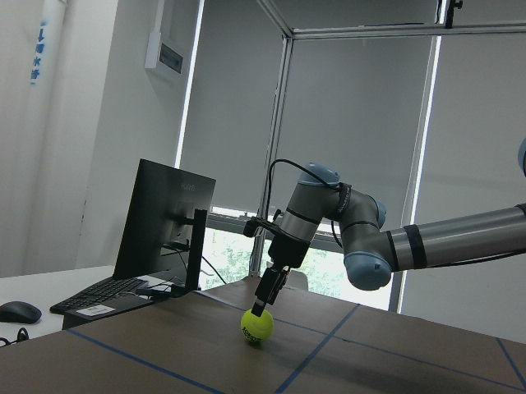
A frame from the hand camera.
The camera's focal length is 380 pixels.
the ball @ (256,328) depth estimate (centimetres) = 76
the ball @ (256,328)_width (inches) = 3
